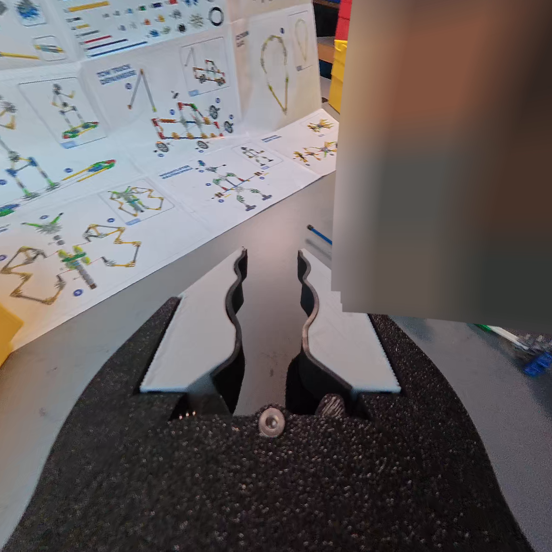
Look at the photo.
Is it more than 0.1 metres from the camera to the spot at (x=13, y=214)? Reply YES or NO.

YES

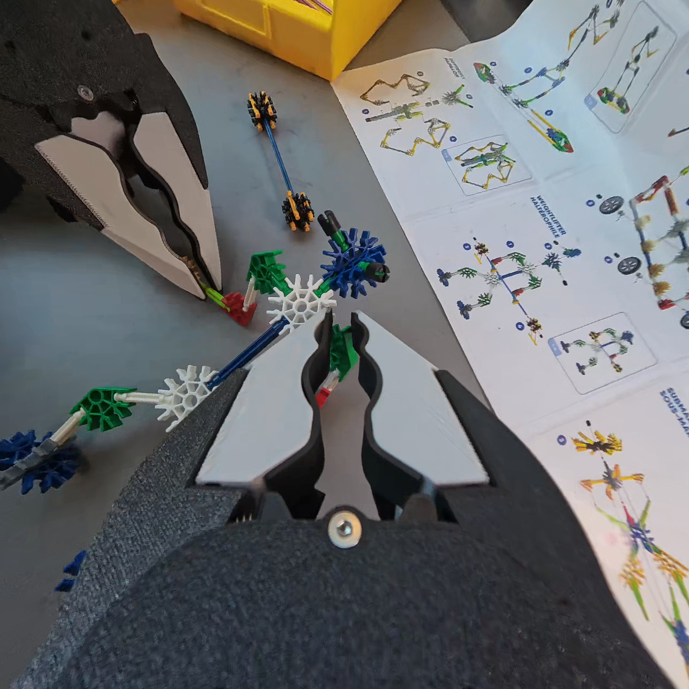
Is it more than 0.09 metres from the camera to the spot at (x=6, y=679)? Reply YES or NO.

YES

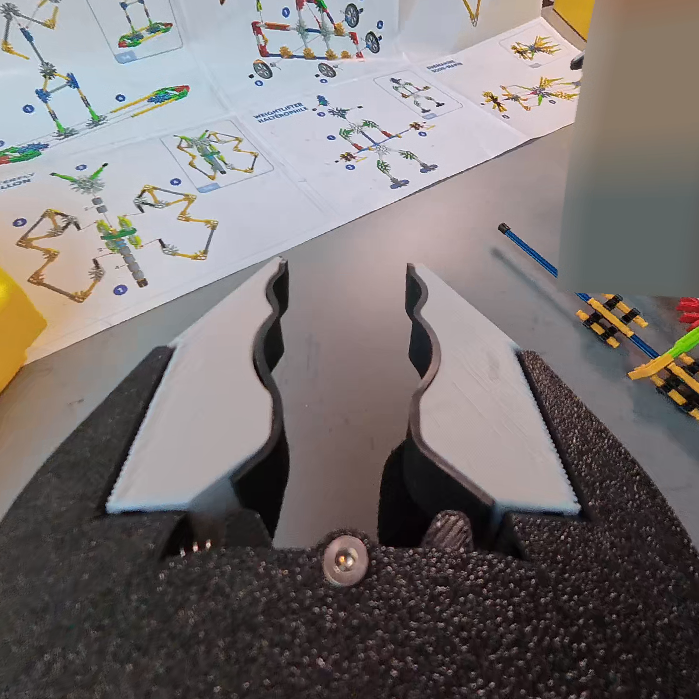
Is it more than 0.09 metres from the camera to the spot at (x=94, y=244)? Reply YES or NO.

YES

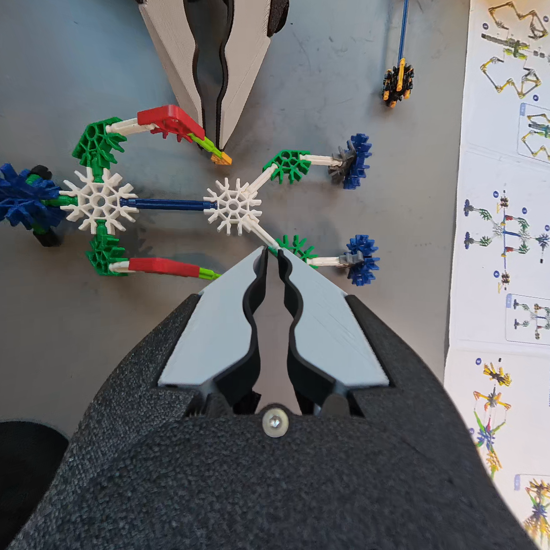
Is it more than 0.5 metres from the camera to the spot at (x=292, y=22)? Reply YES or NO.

NO

